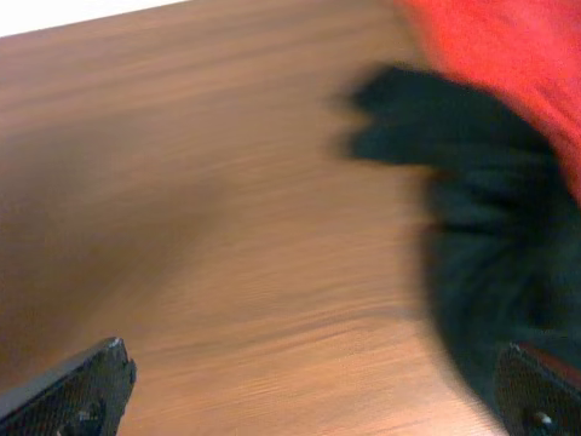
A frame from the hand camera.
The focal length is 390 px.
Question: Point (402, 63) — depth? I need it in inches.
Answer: 16.3

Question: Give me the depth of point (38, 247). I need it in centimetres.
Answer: 36.7

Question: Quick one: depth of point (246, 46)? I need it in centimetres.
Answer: 44.0

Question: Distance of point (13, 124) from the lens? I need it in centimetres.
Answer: 42.5

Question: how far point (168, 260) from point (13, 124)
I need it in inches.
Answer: 9.5

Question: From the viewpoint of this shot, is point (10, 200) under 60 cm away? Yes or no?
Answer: yes

